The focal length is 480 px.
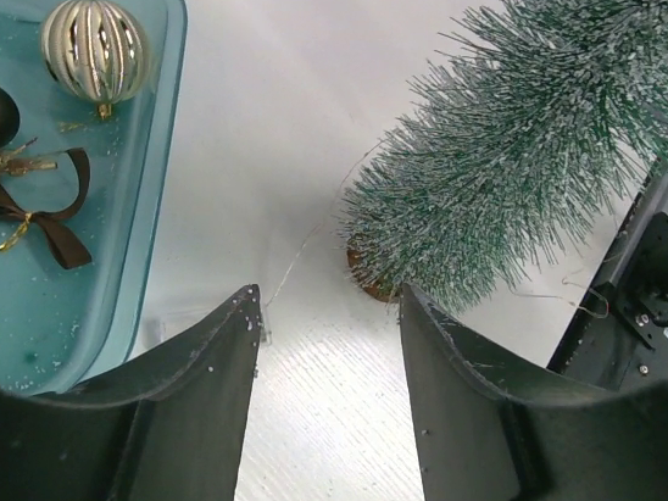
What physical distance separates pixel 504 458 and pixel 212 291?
1.061ft

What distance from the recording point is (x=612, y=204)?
1.994ft

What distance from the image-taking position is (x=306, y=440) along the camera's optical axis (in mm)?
354

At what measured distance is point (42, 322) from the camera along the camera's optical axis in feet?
1.023

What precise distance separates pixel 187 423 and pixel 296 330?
0.304 meters

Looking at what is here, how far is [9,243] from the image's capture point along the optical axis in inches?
12.44

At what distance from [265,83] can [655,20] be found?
34.7 centimetres

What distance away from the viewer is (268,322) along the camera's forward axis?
372 millimetres

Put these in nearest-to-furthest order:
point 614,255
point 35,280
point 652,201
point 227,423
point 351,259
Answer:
point 227,423, point 35,280, point 351,259, point 614,255, point 652,201

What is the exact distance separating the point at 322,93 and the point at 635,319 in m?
0.422

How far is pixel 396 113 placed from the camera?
0.506 meters

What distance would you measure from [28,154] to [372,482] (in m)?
0.351

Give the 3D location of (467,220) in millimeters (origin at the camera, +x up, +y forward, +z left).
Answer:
(18, 282, -79)

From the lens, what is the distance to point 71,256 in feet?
1.034

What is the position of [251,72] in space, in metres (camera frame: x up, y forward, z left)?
(0.171, 0.451, 0.079)

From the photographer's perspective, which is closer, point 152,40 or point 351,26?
point 152,40

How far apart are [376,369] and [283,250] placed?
125mm

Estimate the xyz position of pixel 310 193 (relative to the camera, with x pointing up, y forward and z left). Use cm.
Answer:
(5.2, 42.9, 2.1)

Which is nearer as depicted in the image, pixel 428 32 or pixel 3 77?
pixel 3 77

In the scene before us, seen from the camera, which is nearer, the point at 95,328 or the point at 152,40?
the point at 95,328

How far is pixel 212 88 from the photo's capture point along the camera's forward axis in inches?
16.82

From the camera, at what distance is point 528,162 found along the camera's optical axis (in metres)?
0.237

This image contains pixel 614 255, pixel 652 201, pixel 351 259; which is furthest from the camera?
pixel 652 201
